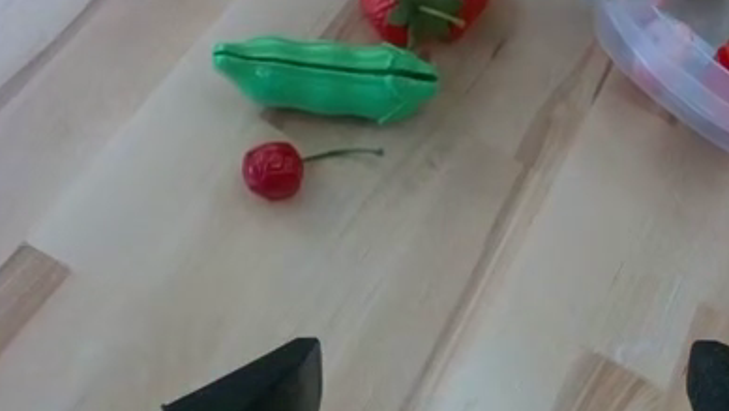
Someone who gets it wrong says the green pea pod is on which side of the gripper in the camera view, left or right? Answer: right
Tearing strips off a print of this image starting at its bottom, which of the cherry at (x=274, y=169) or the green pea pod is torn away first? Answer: the cherry
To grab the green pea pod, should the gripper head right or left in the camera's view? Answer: left
